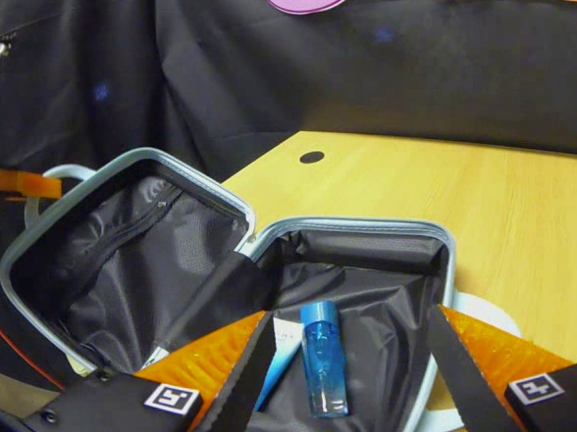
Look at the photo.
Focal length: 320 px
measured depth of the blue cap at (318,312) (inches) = 12.6
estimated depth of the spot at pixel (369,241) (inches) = 13.5
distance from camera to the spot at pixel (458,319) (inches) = 4.6
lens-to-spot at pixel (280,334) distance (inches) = 12.6
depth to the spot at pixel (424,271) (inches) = 12.6
